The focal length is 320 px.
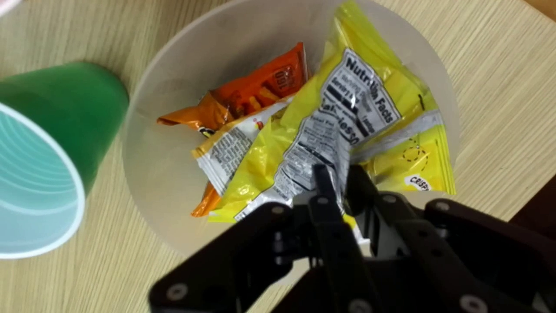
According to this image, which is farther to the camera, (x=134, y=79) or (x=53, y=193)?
(x=134, y=79)

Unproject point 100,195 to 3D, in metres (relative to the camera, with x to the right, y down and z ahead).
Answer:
(-0.168, 0.037, 0.298)

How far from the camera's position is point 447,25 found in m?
0.241

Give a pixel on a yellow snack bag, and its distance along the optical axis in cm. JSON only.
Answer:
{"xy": [313, 130], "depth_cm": 15.8}

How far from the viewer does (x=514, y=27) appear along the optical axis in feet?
0.803

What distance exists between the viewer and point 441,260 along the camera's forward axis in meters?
0.088

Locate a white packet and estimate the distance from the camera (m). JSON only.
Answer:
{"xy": [230, 145], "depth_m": 0.183}

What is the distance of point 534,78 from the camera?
0.266 m

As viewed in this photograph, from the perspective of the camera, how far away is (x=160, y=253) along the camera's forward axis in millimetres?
337

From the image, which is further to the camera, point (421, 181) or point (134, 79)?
point (134, 79)

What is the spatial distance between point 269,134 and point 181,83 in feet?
0.239

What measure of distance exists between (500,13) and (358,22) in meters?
0.162

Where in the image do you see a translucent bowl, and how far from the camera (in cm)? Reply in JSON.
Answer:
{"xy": [147, 173], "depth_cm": 19.7}

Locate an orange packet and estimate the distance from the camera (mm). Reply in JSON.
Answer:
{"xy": [265, 82], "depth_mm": 199}

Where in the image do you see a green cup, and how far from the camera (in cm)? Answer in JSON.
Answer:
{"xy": [87, 109], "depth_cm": 18.1}

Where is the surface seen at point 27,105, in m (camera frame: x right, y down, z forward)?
(-0.110, -0.022, 0.139)

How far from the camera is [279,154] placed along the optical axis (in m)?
0.168

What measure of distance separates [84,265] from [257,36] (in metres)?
0.300

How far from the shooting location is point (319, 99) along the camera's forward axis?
0.156m

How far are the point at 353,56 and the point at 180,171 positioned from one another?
5.40 inches

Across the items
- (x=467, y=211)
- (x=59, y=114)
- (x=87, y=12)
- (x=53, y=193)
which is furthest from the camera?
(x=87, y=12)

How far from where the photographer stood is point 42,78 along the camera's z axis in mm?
172
